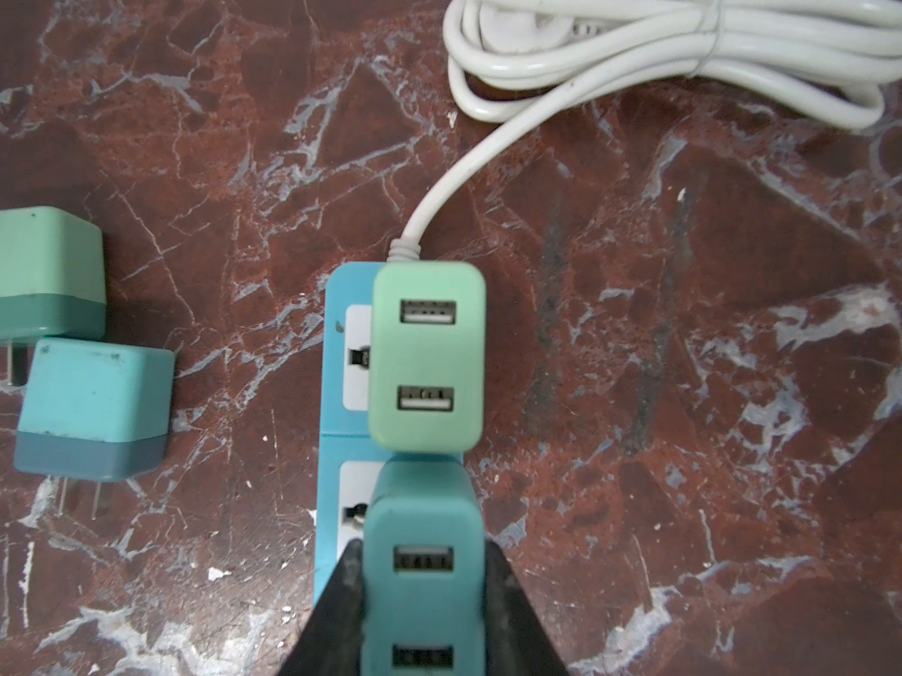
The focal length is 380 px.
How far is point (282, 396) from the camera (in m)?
0.16
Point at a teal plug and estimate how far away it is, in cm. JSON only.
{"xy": [422, 524], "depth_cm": 8.0}
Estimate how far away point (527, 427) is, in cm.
15.8
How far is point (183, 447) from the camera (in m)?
0.16
